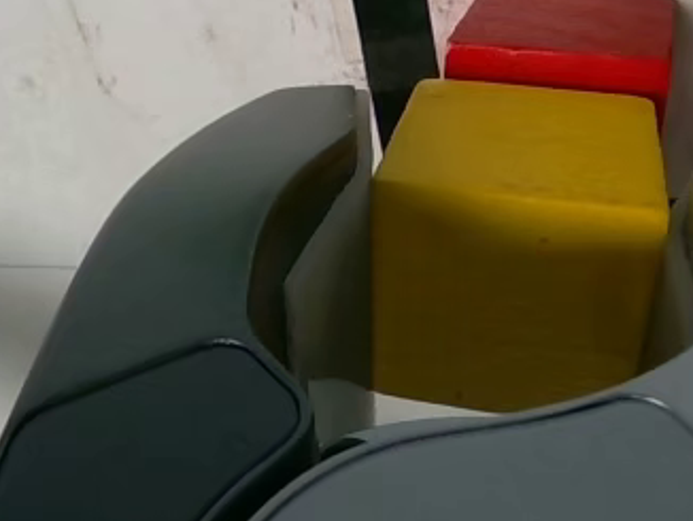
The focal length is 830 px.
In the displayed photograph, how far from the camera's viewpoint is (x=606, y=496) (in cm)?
6.0

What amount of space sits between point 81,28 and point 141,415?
170 mm

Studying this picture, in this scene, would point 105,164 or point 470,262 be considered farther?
point 105,164

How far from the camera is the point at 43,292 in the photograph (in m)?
0.28

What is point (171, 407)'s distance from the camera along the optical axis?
0.07m

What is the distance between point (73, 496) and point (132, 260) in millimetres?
28

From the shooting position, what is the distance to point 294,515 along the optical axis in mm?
61

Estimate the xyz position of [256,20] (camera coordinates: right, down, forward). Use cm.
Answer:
(-2.2, -5.9, 19.9)

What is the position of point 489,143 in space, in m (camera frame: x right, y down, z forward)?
(0.021, -0.017, 0.118)

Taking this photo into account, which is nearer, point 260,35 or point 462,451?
point 462,451

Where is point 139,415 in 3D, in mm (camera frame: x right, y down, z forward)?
(-18, 13, 72)

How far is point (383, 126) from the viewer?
8.04 inches

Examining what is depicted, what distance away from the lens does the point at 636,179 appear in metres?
0.11

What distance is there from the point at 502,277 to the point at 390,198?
0.02m

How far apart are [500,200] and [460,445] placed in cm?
4.9

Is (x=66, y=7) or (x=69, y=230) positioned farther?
(x=69, y=230)

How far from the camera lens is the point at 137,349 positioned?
0.255 feet

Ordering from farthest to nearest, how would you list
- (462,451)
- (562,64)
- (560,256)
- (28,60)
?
(28,60) → (562,64) → (560,256) → (462,451)

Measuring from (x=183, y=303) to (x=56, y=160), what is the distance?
18.0cm

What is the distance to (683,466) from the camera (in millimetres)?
62

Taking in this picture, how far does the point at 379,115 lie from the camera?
20.2 centimetres

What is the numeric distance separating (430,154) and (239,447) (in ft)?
0.19

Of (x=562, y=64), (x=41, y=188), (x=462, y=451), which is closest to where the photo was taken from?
(x=462, y=451)
